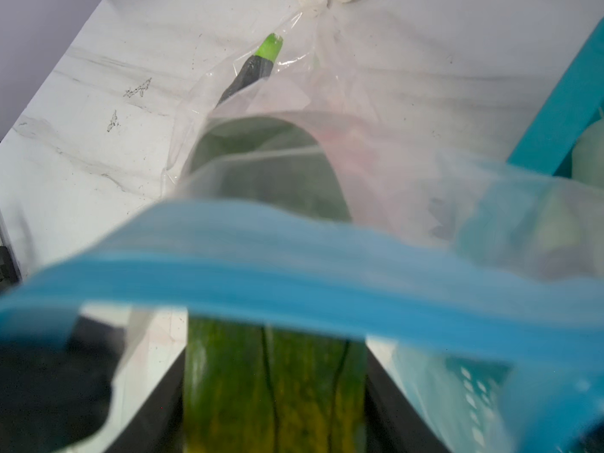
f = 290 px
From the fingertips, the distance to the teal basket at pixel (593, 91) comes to 16.6 centimeters.
